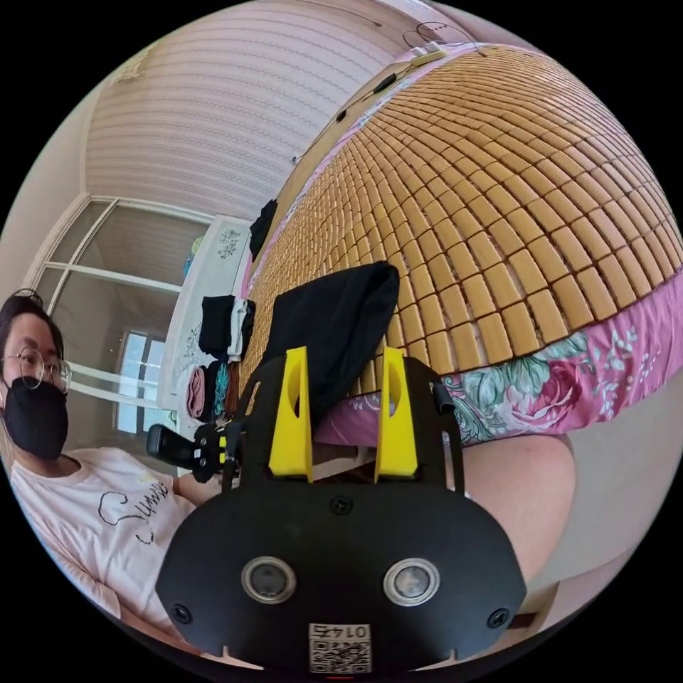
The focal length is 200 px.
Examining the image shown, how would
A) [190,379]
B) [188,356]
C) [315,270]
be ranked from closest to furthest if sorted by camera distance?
[315,270], [190,379], [188,356]

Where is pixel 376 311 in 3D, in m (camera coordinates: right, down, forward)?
(0.054, -0.061, 0.320)

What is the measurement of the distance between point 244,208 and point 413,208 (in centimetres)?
292.3

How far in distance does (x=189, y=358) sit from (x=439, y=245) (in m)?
2.17

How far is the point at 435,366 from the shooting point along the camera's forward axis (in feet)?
0.77

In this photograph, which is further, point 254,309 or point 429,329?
point 254,309

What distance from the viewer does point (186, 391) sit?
105.0cm

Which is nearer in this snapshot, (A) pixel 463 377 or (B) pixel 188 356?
(A) pixel 463 377

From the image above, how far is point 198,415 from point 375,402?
1.27 metres

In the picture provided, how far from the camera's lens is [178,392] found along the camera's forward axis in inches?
46.62

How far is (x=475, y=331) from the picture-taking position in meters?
0.20

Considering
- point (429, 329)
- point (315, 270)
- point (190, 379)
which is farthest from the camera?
point (190, 379)

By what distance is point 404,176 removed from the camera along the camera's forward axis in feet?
1.06

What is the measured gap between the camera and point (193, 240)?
203.0cm

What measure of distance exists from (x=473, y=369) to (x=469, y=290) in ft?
0.32

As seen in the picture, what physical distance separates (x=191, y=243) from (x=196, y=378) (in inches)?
84.56

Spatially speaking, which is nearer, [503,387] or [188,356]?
[503,387]

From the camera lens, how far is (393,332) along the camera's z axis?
0.30 meters

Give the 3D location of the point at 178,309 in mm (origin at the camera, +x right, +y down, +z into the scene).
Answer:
(-1732, -418, 1655)

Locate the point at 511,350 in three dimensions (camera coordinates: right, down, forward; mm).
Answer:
(176, 1, 164)

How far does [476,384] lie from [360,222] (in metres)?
0.43

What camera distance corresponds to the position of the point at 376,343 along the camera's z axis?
12.22 inches

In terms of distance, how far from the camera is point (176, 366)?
155.5 cm
